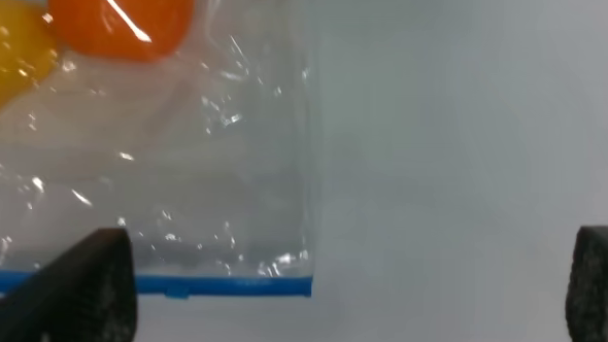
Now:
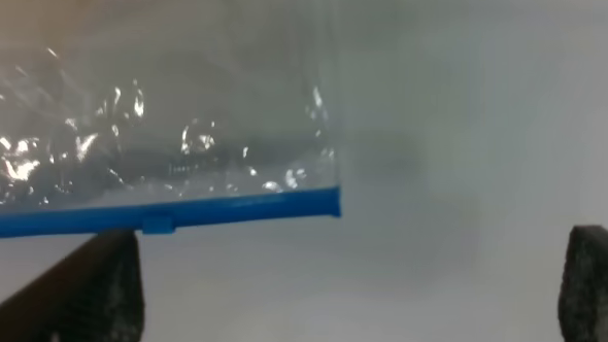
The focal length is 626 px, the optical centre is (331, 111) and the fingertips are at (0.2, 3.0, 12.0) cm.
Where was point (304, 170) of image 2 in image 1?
[288, 261]
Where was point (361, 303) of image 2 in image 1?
out of view
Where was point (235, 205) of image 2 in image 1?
[236, 284]
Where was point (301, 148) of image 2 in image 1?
[288, 248]
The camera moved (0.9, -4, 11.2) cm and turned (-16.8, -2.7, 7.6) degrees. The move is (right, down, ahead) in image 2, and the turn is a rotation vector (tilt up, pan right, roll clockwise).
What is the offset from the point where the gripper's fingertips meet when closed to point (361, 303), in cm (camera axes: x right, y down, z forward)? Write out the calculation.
Same point in image 1: out of view, so can't triangulate
Estimated depth ≈ 23.2 cm
Right of the camera = (x - centre x) · depth / focal length = (361 - 331) · 23.2 / 626 = 1.1 cm
Down from the camera = (y - centre y) · depth / focal length = (303 - 111) · 23.2 / 626 = 7.1 cm
From the fingertips = (right, down, depth) - fingertips = (1.1, 7.1, 23.2) - (0.2, 3.0, 12.0) = (0.9, 4.1, 11.2) cm
Between the fingers? no
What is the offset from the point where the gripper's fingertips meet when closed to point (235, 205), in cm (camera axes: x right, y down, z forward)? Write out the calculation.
Same point in image 1: (236, 284)
Lens distortion: small
With the camera's turn undone = (236, 284) rotated by (16.8, 2.7, -7.6) degrees = (280, 105)
Disparity in y = 105 - 205 = -100 px
Pixels from centre = 105 - 111 = -6 px
Depth = (focal length · move down - pixels from centre · move ahead) / disparity = (626 · (-4) - (-6) · 11.2) / (-100) = (-2504 - (-67.2)) / (-100) = -2436.8 / (-100) = 24.4 cm
Right of the camera = (x - centre x) · depth / focal length = (235 - 331) · 24.4 / 626 = -3.7 cm
Down from the camera = (y - centre y) · depth / focal length = (205 - 111) · 24.4 / 626 = 3.7 cm
From the fingertips = (right, down, depth) - fingertips = (-3.7, 3.7, 24.4) - (0.2, 3.0, 12.0) = (-3.9, 0.7, 12.4) cm
Between the fingers? no
